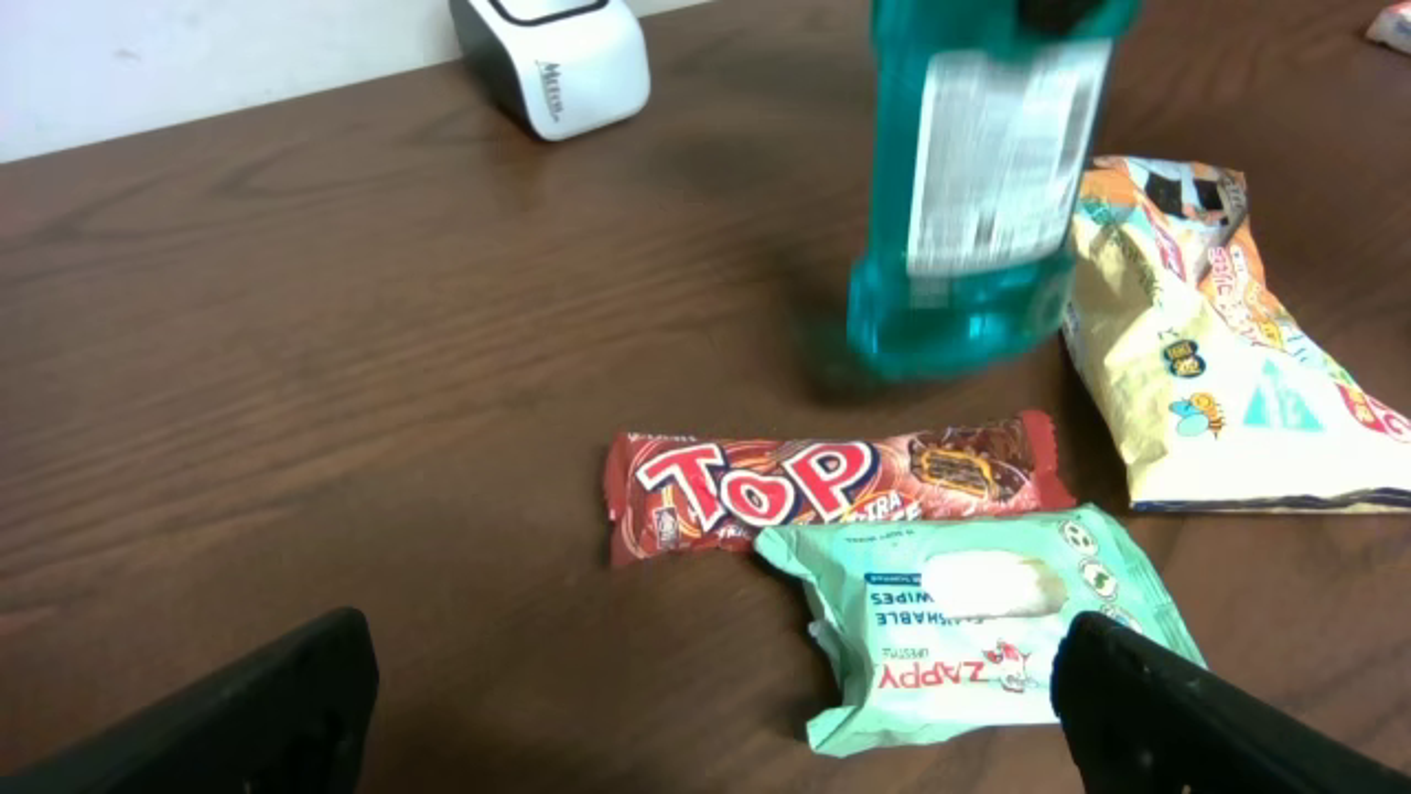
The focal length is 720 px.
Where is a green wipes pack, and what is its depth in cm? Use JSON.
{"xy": [949, 598], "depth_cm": 21.0}
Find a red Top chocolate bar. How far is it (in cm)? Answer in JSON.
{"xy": [697, 492], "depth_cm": 25.7}
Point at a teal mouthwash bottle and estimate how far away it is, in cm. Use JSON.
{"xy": [993, 65], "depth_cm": 18.6}
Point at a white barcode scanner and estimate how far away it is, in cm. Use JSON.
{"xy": [556, 51], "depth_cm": 41.2}
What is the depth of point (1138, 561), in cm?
22.5
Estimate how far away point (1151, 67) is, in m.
0.55
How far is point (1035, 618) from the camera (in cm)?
21.1
